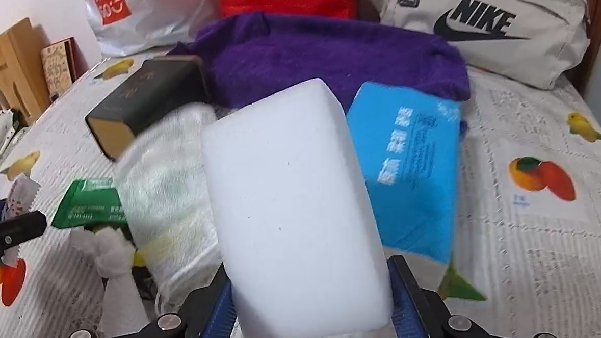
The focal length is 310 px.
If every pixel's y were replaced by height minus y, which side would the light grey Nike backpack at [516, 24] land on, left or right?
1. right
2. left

1

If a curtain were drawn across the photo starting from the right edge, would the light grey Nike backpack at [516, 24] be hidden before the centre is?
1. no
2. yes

2

